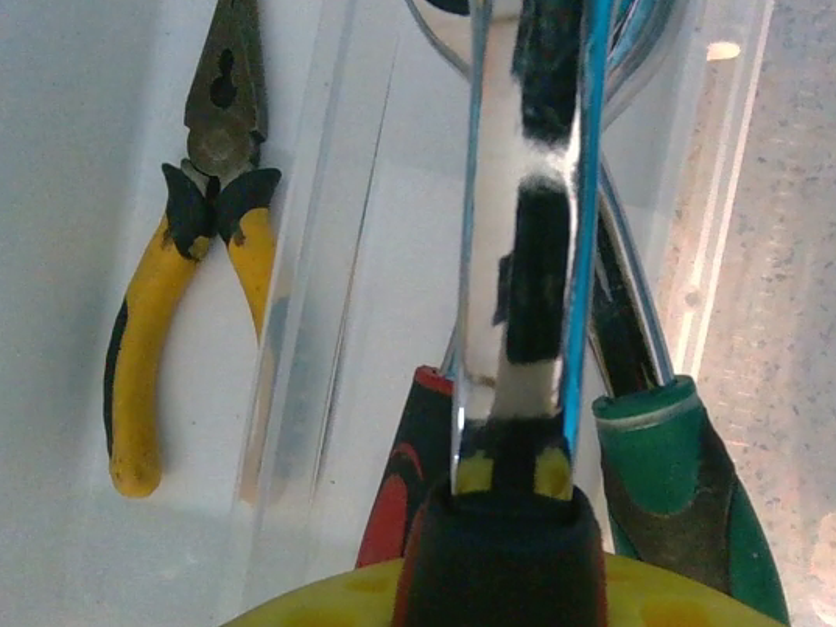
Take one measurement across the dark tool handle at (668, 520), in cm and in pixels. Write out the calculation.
True size ≈ 2.2 cm
Edge pixels: (614, 542), (745, 490)
Apparent size = √((745 − 614)² + (542 − 490)²) = 141 px
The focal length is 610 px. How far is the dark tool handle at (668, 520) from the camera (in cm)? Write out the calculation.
Distance = focal length × true size ÷ apparent size = 610 × 2.2 ÷ 141 = 9.5 cm
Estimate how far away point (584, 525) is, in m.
0.062
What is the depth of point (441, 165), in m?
0.180
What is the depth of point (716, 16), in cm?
17.8
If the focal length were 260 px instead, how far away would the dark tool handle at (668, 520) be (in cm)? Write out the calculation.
Distance = focal length × true size ÷ apparent size = 260 × 2.2 ÷ 141 = 4.1 cm
